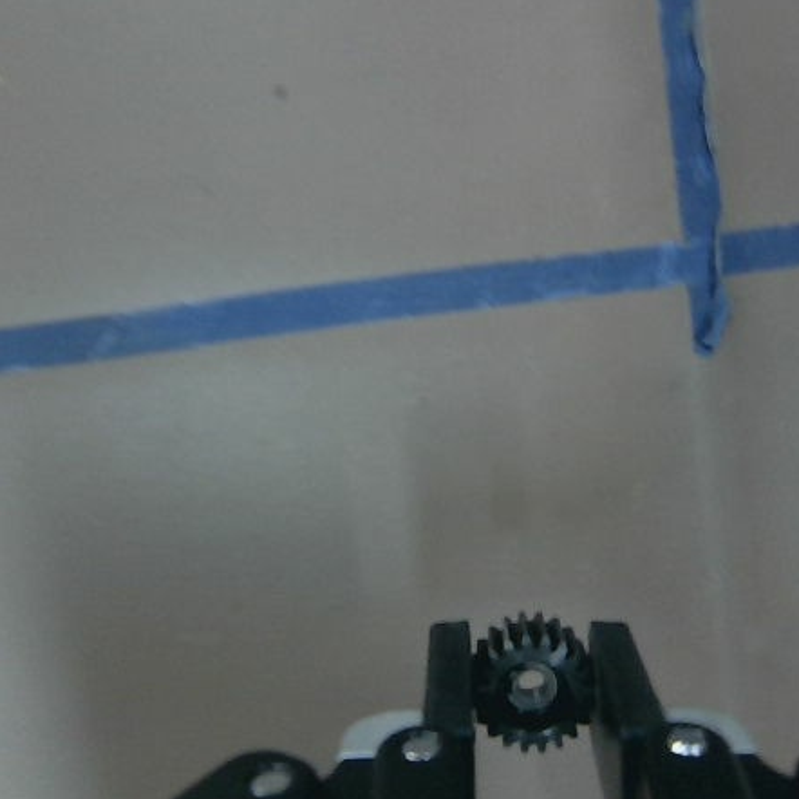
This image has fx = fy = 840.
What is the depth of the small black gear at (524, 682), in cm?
13.5
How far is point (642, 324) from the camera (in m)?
0.197
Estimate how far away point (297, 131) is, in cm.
19.0
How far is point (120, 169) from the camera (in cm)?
19.0
